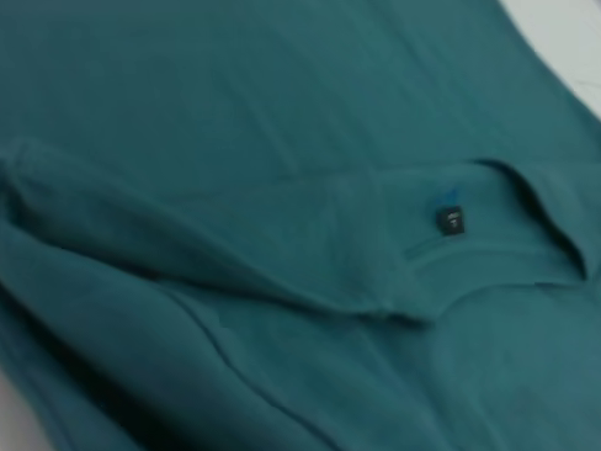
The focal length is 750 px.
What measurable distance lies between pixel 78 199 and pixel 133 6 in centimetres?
14.0

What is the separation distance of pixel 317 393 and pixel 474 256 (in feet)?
0.492

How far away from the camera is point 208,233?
27.6 centimetres

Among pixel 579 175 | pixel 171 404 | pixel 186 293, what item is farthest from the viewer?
pixel 579 175

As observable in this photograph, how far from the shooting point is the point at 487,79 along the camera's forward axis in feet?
1.729

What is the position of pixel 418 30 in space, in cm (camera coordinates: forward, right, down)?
(52.1, 8.1, -13.4)

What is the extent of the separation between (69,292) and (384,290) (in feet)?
0.458

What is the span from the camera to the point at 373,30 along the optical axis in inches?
19.13

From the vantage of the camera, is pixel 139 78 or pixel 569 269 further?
pixel 569 269

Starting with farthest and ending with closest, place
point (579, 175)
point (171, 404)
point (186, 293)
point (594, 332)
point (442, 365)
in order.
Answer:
point (579, 175) → point (594, 332) → point (442, 365) → point (186, 293) → point (171, 404)

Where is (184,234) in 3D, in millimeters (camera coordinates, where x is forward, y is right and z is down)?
(269, -42, 3)

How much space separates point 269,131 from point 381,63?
0.442ft

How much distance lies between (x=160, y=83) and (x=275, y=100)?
64 millimetres

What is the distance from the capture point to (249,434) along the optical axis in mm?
230

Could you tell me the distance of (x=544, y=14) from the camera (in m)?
0.715

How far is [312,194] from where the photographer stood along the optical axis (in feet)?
1.106

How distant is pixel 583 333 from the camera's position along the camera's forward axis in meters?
0.389

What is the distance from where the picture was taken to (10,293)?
229mm

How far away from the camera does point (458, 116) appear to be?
46.9 cm

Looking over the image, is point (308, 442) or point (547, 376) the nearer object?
point (308, 442)

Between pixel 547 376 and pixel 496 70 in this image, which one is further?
pixel 496 70

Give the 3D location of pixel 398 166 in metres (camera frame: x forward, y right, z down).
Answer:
(0.394, 0.051, -0.031)

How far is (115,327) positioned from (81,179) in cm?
5.9
